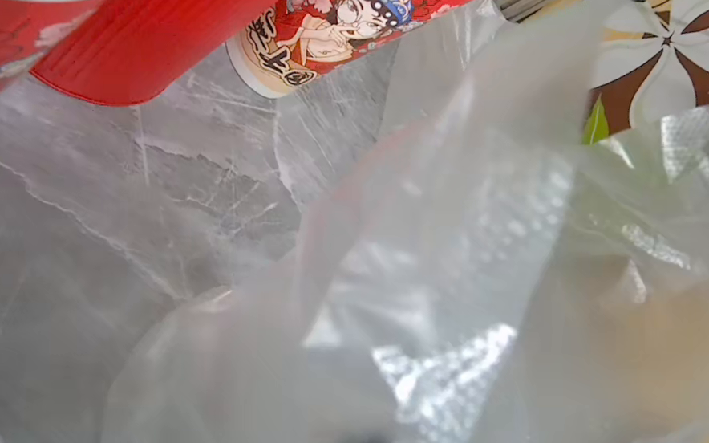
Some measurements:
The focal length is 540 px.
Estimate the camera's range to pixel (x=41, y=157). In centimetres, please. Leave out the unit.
23.8
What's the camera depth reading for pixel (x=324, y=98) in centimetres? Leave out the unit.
40.4
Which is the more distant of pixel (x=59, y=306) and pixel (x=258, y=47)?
pixel (x=258, y=47)
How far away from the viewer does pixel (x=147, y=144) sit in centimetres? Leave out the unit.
27.9
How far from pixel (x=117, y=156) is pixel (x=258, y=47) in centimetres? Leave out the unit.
10.5
